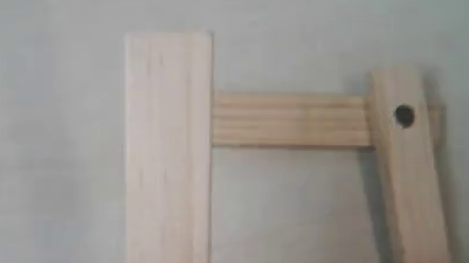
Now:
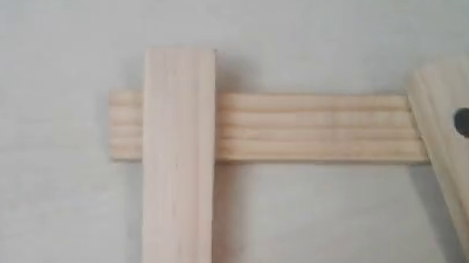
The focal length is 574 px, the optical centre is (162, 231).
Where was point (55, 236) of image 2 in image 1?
[62, 235]
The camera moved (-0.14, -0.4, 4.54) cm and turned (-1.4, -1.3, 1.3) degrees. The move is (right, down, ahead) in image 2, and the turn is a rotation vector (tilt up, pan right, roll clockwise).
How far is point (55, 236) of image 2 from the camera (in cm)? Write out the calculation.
In image 1: (62, 235)
Lens distortion: small
With the camera's turn undone = (62, 235) rotated by (1.4, 1.3, -1.3) degrees = (75, 223)
Parallax in x = 75 − 55 = 20 px
Pixels from centre = 75 − 162 = -87 px
Depth = (focal length × move right − pixels from centre × move ahead) ÷ parallax = (574 × (-0.14) − (-87) × 4.54) ÷ 20 = (-80.36 − (-394.98)) ÷ 20 = 314.62 ÷ 20 = 15.7 cm
